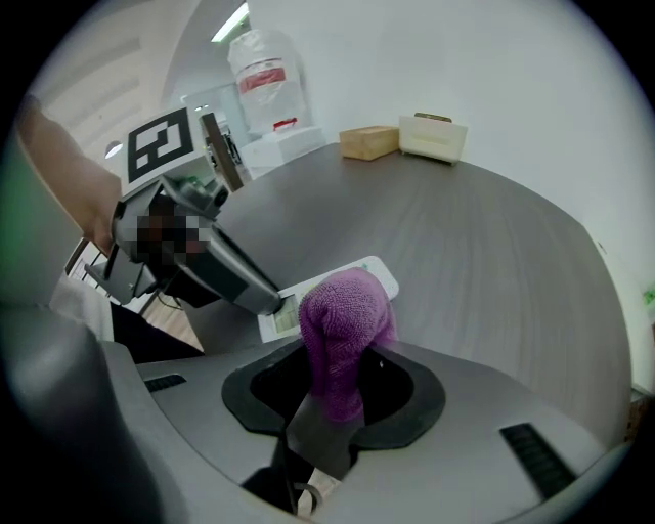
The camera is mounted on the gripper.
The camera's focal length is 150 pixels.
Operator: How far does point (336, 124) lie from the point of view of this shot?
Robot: Around 58.1 cm.
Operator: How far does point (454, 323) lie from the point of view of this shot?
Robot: Around 12.3 cm.
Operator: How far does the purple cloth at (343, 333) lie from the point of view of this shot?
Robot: Around 7.9 cm.
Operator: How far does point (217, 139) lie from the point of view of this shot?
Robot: Around 127.2 cm.
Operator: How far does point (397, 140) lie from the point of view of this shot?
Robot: Around 45.4 cm.
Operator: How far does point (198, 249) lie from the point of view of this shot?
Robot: Around 8.0 cm.
